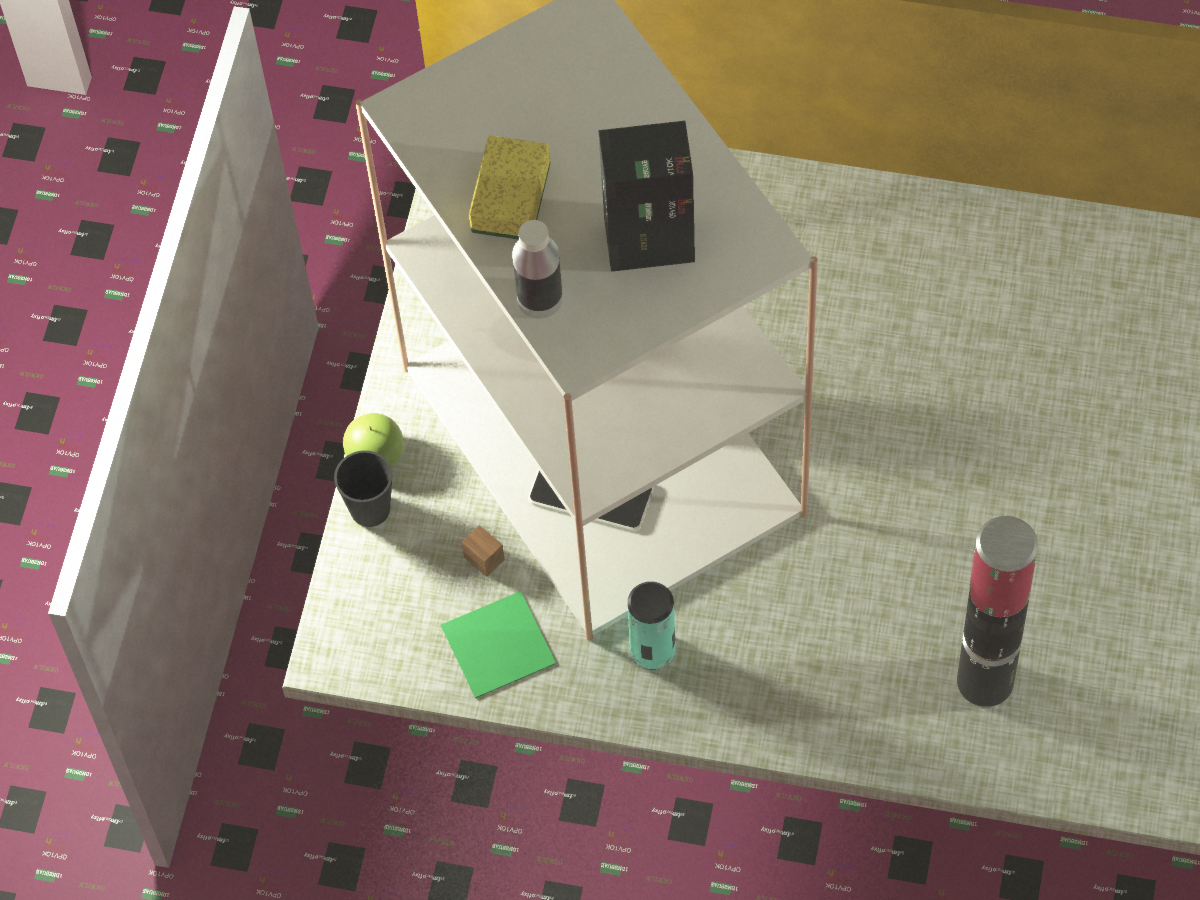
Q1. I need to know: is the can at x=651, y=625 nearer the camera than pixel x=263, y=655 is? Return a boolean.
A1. true

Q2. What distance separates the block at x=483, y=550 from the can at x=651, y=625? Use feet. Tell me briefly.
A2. About 0.8 ft apart.

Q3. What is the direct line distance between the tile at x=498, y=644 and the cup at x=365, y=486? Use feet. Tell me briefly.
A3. Somewhere around 0.9 ft.

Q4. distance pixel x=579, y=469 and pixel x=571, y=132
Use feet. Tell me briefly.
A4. About 1.3 ft, straight-line.

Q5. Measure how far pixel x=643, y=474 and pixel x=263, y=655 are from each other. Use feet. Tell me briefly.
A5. Looks like 3.7 ft.

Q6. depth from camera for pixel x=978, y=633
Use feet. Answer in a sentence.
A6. Pixel x=978, y=633 sits about 12.2 ft away.

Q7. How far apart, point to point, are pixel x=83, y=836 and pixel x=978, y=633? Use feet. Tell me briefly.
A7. About 4.7 ft.

